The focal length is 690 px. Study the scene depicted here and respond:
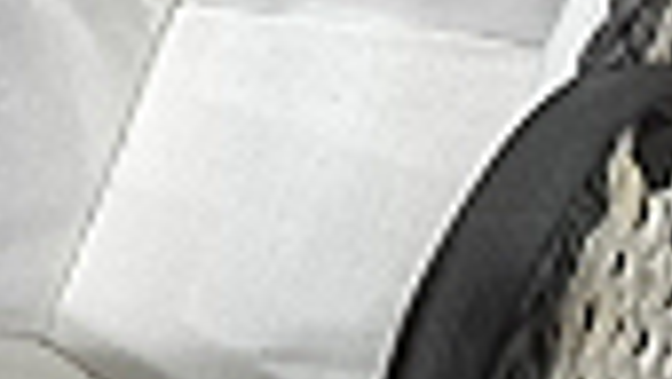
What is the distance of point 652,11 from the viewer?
0.140 m

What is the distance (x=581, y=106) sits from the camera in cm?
12.0

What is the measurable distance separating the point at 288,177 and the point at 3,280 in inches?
7.69

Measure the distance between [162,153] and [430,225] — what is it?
20.3 centimetres

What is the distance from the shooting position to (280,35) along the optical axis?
413 millimetres

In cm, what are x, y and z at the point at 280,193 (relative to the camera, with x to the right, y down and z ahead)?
(-3.0, 0.2, 38.1)

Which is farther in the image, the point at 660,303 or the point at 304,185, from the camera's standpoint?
the point at 304,185

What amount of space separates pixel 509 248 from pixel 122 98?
0.395 metres

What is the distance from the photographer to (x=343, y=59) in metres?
0.379

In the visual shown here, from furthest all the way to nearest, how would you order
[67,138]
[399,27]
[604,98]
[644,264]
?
[67,138] > [399,27] > [644,264] > [604,98]

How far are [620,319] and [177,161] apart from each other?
0.316 meters

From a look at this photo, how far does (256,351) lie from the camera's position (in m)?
0.363

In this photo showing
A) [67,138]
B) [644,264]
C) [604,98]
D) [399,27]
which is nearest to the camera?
[604,98]

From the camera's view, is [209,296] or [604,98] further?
[209,296]

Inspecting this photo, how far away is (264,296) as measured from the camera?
36.9 cm

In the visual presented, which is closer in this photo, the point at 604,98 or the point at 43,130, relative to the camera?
the point at 604,98

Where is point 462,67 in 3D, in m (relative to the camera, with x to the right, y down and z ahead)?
(0.062, -0.059, 0.333)

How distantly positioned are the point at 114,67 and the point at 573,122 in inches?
15.09

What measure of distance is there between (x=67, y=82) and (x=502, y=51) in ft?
0.864

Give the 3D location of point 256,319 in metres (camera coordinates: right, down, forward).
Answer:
(-0.042, 0.069, 0.368)

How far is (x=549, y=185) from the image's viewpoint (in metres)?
0.110

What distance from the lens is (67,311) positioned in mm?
459

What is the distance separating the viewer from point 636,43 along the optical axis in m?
0.140
